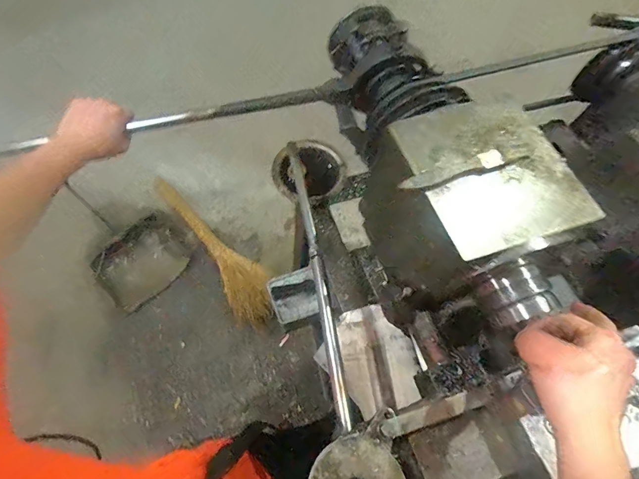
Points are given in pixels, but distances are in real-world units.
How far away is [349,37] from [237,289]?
3.247 ft

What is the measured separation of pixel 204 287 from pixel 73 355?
1.554ft

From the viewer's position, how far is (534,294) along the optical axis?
40.5 cm

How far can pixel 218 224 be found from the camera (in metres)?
1.508

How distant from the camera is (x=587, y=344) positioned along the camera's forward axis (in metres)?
0.329

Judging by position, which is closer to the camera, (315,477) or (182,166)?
(315,477)

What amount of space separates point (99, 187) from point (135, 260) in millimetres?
327

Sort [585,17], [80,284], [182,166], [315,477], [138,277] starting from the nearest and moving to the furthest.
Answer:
[315,477]
[585,17]
[80,284]
[138,277]
[182,166]

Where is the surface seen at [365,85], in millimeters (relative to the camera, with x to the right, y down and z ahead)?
(63, -217, 535)

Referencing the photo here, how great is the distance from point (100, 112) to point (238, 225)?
3.352ft

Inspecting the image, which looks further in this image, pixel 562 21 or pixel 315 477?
pixel 562 21

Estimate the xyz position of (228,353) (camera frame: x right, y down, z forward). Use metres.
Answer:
(-0.321, 0.399, 1.298)

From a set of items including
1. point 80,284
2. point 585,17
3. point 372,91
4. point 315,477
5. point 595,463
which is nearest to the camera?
point 595,463

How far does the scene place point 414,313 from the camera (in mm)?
540

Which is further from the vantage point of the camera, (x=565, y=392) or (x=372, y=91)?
(x=372, y=91)

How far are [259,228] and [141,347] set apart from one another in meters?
0.613

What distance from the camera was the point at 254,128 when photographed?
1496 mm

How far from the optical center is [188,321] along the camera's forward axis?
4.288 ft

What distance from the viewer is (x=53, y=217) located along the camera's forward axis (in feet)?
3.479

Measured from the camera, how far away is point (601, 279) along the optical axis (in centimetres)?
55.8

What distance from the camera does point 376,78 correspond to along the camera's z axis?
0.527m

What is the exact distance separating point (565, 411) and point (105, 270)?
4.454 ft

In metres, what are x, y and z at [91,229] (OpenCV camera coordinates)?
(-0.764, -0.034, 1.193)
